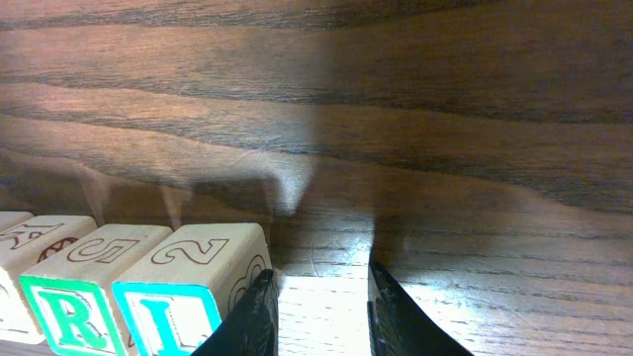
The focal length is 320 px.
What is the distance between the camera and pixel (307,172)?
0.090 m
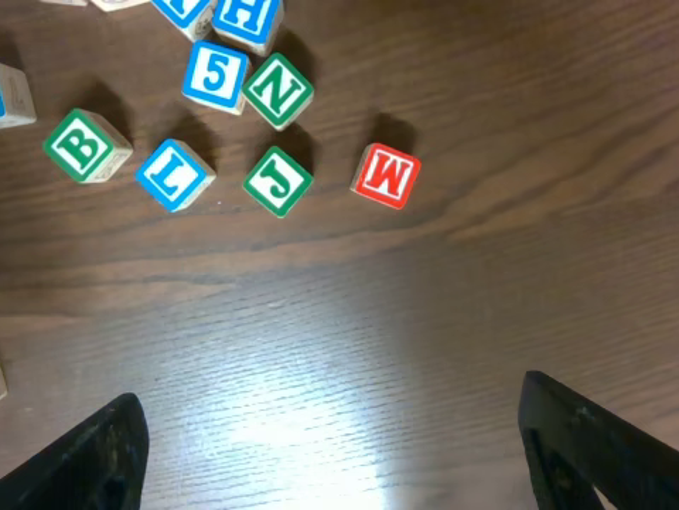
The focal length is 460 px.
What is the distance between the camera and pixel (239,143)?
0.281 m
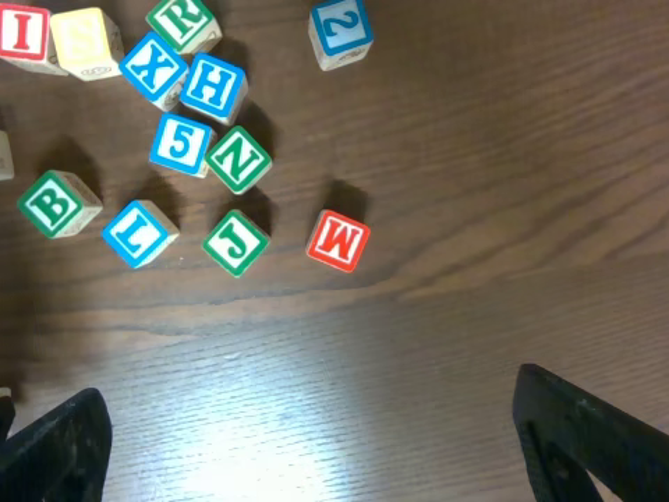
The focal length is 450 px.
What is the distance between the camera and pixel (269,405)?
0.311 m
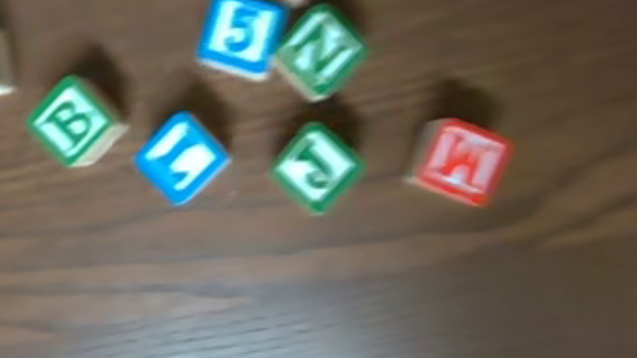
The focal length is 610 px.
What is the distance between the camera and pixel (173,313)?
0.299 m
